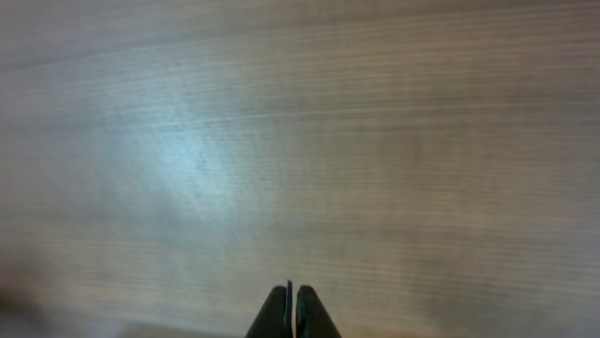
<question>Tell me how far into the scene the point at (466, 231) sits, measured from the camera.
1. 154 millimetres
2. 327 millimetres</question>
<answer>1. 154 millimetres</answer>
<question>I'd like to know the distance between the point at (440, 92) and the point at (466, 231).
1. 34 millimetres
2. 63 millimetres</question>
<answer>2. 63 millimetres</answer>
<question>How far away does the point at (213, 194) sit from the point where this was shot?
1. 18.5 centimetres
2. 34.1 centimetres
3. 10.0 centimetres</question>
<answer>1. 18.5 centimetres</answer>
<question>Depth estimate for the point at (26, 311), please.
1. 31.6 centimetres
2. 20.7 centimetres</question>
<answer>2. 20.7 centimetres</answer>
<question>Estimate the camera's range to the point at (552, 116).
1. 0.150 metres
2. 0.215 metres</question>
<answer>1. 0.150 metres</answer>
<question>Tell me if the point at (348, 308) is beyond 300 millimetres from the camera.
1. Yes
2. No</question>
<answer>2. No</answer>
